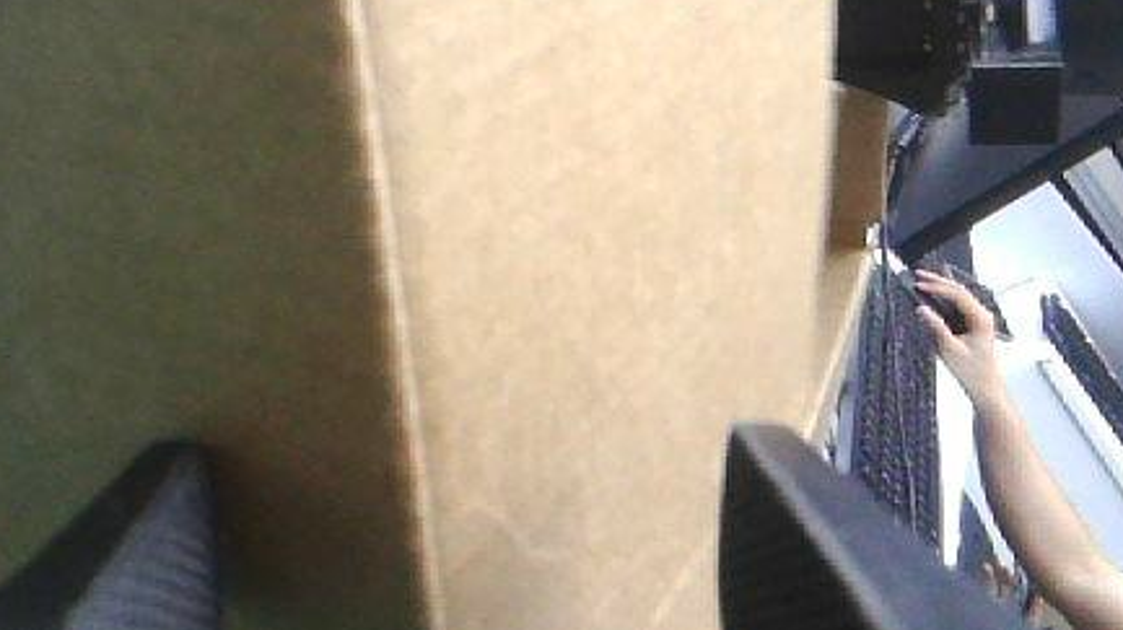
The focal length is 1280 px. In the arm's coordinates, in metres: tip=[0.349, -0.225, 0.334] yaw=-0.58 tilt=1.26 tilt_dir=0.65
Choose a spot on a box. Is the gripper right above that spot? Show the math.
Box: at (302, 73)
Going straight down, the gripper lands at: (473, 526)
Gap right in the picture ≈ -0.042 m
Gap up in the picture ≈ 0.012 m
Picture right, in the arm's axes = (cos(yaw), sin(yaw)) = (cos(-0.58), sin(-0.58)) = (0.836, -0.548)
Picture up, in the arm's axes = (-sin(yaw), cos(yaw)) = (0.548, 0.836)
Move = gap right * picture right + gap up * picture up = -0.042 * (0.836, -0.548) + 0.012 * (0.548, 0.836) = (-0.029, 0.033) m
Target = tip + move = (0.349, -0.225) + (-0.029, 0.033) = (0.320, -0.192) m
Distance to move = sqrt((-0.029)^2 + 0.033^2) = 0.044 m
Lined up (within 0.02 m)? 0.044 >= 0.02, so no
